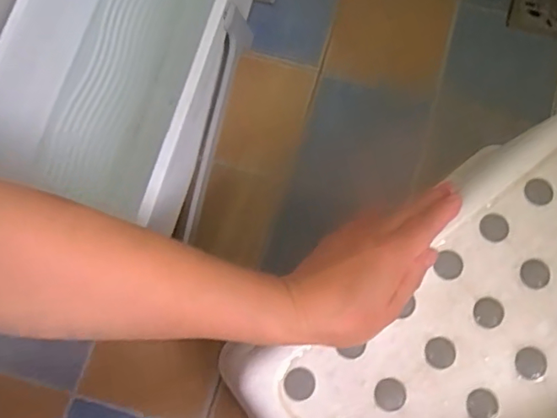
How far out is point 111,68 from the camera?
1.977ft

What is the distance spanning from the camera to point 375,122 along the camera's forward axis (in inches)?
26.33

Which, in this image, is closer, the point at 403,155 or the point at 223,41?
the point at 223,41

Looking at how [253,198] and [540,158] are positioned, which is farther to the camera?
[253,198]

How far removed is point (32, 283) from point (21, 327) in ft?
0.10

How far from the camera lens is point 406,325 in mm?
342

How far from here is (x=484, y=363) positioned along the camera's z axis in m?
0.33

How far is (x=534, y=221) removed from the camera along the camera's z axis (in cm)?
34.8

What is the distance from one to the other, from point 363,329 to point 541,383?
0.13 m

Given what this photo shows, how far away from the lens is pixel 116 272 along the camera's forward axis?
0.29 m

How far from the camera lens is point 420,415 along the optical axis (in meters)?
0.33

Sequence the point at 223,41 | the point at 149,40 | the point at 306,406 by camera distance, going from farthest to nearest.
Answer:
the point at 149,40
the point at 223,41
the point at 306,406

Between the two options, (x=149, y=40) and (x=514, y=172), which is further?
(x=149, y=40)

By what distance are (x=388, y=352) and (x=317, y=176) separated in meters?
0.37

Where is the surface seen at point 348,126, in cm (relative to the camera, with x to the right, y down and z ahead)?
(9.6, -10.8, 67.4)

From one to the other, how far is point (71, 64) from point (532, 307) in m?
0.48

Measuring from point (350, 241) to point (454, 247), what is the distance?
77mm

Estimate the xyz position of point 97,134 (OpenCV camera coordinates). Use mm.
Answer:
(-190, -79, 590)

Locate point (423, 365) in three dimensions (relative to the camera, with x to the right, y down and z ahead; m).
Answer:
(0.098, 0.105, 0.334)

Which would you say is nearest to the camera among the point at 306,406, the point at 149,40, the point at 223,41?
the point at 306,406

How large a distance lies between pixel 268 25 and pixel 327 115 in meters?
0.14

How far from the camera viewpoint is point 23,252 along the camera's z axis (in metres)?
0.27

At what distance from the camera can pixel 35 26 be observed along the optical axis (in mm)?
512
